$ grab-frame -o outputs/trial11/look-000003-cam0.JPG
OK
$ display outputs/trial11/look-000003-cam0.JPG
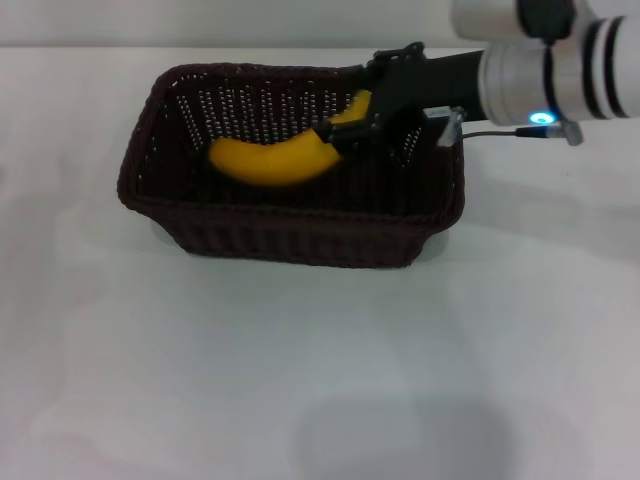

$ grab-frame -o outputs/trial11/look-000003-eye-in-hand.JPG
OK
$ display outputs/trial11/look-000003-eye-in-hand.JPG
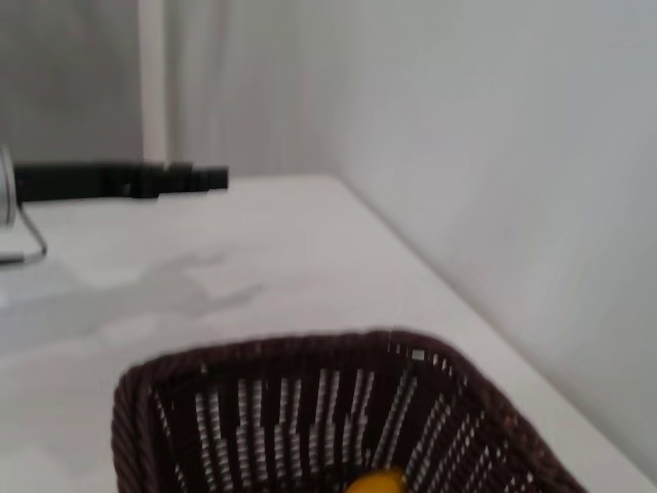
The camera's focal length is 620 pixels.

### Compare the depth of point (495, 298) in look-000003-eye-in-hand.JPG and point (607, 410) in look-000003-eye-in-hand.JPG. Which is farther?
Farther: point (495, 298) in look-000003-eye-in-hand.JPG

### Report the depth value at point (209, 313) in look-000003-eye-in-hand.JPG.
It's 59.2 cm away.

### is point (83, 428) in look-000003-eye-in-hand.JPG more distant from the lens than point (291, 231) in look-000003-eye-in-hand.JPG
No

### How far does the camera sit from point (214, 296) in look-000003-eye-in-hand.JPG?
Around 61.8 cm.

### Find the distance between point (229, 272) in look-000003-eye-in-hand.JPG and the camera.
Around 65.9 cm.

